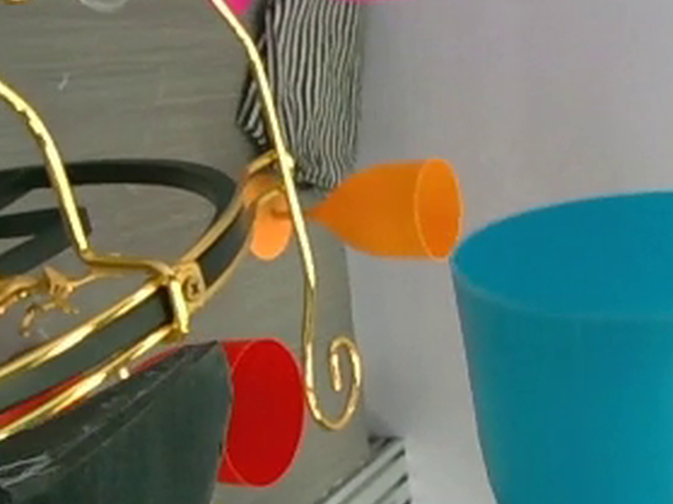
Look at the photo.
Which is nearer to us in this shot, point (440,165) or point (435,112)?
point (440,165)
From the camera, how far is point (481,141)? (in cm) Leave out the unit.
92.0
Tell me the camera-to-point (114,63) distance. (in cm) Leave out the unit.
68.6
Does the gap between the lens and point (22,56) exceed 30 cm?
Yes
